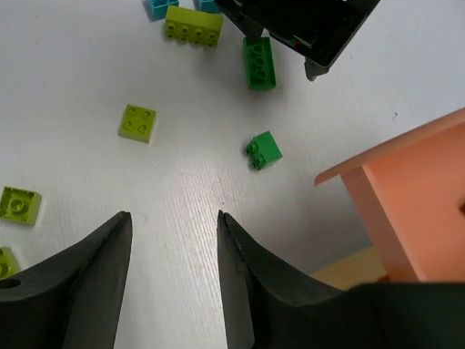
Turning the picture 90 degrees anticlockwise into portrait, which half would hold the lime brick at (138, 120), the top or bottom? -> bottom
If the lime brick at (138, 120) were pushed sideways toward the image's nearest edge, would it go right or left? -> left
